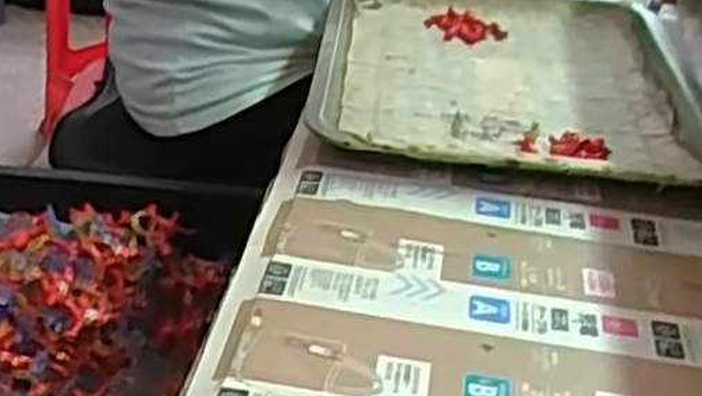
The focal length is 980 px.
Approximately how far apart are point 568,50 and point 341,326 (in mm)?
374

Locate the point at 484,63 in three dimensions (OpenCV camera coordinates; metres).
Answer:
(0.099, -0.100, 0.733)

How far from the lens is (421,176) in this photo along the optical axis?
57.9cm

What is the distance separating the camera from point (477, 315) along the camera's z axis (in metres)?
0.476

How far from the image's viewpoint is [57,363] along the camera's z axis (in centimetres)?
75.7

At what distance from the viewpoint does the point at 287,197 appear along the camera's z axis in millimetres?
561

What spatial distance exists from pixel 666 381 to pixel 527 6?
1.476ft

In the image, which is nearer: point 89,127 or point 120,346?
point 120,346

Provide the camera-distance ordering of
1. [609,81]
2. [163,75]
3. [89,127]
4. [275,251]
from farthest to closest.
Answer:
[89,127] → [163,75] → [609,81] → [275,251]

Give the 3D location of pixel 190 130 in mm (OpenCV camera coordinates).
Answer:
(-184, -77, 1117)

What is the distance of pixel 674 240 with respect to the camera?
547 mm

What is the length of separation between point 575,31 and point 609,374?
40.9 cm

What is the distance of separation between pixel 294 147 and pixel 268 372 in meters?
0.205

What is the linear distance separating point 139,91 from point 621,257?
742 mm

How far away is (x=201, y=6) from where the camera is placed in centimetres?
103.9

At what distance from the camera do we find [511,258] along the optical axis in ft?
1.683

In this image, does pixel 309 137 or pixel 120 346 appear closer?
pixel 309 137

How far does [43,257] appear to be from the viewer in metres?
0.806

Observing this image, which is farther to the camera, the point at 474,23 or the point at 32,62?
the point at 32,62

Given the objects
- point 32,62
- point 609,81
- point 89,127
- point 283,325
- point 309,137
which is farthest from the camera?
point 32,62

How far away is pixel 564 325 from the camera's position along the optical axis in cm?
47.4

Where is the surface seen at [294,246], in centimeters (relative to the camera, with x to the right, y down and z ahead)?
(-2.9, 2.5, 51.0)

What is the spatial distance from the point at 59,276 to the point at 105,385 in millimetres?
99
